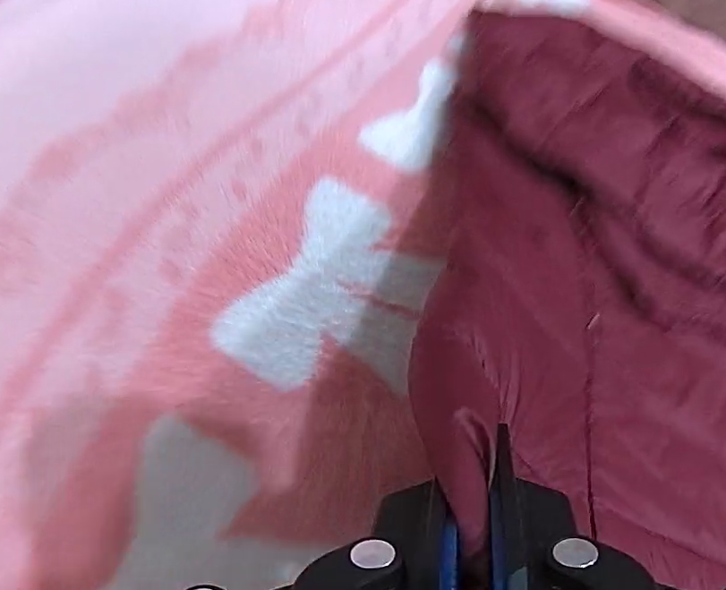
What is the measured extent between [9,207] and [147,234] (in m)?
0.078

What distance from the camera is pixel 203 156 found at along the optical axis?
26.8cm

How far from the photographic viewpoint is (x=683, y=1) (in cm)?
51.5

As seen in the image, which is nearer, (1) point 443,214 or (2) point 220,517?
(2) point 220,517

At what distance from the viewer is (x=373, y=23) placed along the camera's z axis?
0.374m

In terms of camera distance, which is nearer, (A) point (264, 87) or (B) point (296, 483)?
(B) point (296, 483)

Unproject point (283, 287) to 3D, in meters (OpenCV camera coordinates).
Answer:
(-0.034, -0.003, 0.234)

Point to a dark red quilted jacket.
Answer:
(698, 334)

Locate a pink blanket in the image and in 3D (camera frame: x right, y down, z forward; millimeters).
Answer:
(72, 262), at (-129, -14, 219)

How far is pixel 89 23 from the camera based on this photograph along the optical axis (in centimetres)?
30.3

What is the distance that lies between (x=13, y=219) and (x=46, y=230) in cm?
2.1

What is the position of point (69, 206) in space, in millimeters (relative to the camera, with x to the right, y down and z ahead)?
(-141, -41, 235)

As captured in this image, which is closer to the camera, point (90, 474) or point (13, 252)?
point (90, 474)

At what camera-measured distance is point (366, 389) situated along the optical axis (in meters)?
0.216

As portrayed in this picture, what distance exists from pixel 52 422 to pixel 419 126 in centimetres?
25.2

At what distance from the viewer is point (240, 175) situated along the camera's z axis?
0.266 metres

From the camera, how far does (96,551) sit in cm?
16.0

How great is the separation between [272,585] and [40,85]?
0.292m

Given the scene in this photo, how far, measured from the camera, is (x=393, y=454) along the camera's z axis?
20.3 centimetres
